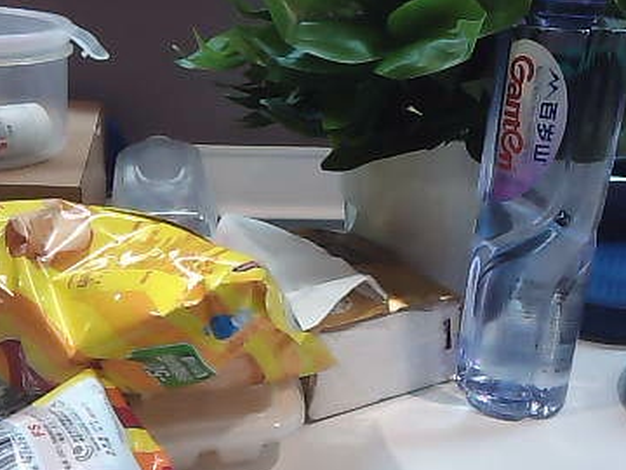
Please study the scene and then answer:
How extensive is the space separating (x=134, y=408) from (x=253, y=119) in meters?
0.185

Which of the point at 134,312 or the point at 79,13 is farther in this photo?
the point at 79,13

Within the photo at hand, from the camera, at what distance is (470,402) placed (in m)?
0.437

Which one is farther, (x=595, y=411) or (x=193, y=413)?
(x=595, y=411)

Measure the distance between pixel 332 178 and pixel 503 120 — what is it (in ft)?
1.234

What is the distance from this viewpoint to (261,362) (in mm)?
338

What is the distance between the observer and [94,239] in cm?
34.4

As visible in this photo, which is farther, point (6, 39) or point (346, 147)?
point (6, 39)

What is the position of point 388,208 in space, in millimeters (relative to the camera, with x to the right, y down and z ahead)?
(46, -16, 483)

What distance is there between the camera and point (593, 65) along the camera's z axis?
0.355 metres

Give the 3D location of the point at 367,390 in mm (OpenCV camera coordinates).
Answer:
(30, 85, 425)

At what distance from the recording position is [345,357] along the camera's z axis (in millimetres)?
410

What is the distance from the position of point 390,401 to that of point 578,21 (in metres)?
0.215

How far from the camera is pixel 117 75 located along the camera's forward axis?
0.723 meters

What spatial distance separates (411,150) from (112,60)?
1.295 ft

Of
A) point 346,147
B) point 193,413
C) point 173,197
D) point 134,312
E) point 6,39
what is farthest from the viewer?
point 173,197

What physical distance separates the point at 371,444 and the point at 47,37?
31.9 centimetres

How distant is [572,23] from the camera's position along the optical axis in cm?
35.5

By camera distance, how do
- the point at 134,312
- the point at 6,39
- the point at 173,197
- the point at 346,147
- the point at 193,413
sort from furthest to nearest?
the point at 173,197 → the point at 6,39 → the point at 346,147 → the point at 193,413 → the point at 134,312

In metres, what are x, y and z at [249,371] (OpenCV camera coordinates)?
(-0.028, 0.060, 0.341)

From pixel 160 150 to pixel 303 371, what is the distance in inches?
14.75

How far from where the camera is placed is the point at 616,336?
0.510 meters

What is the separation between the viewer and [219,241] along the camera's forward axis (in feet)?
1.558
